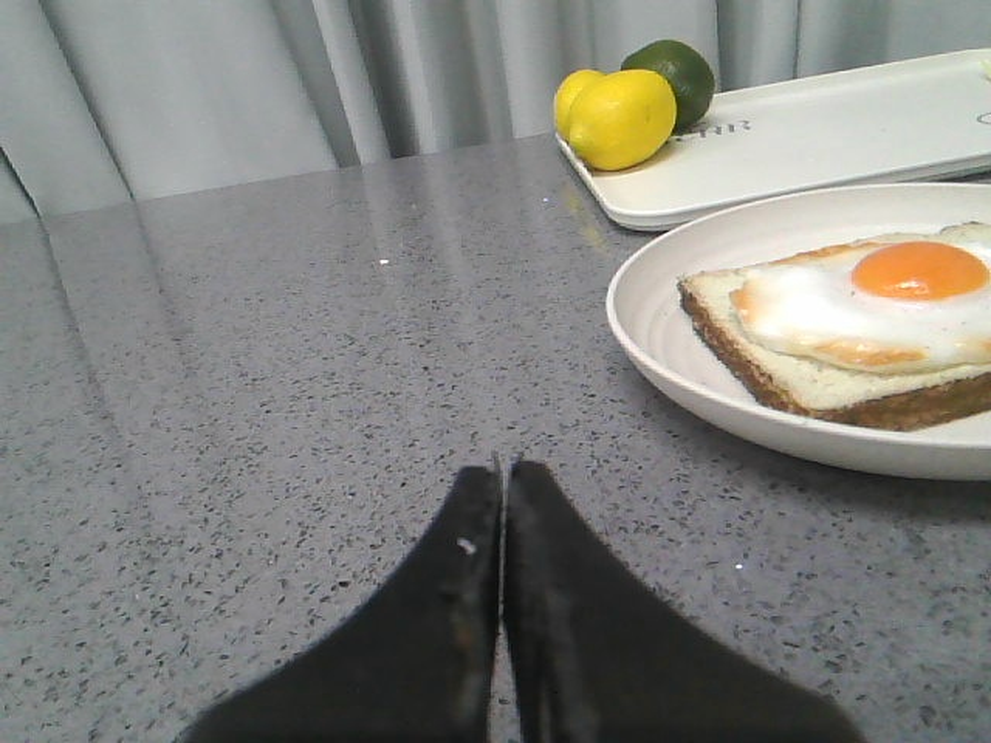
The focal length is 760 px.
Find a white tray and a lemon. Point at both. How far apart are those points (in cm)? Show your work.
White tray: pixel (909, 119), depth ≈ 52.2 cm
Lemon: pixel (621, 116), depth ≈ 49.2 cm
Difference in the image plane ≈ 20.1 cm
Depth difference = 52.2 - 49.2 = 3.0 cm
Distance = √(difference in the image plane² + depth difference²) = √(20.1² + 3.0²) = 20.3 cm
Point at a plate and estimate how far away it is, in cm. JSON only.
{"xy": [782, 225], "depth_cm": 34.6}
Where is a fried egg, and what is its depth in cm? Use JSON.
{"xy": [892, 302], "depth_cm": 25.0}
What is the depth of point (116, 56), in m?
0.644
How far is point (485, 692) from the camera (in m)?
0.074
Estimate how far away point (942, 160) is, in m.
0.401
